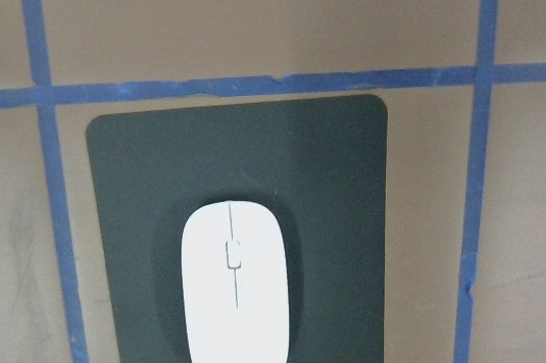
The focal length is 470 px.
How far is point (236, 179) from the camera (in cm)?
26.6
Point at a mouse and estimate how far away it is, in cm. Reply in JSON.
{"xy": [234, 269], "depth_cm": 25.6}
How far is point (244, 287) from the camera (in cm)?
25.9
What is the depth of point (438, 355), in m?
0.30
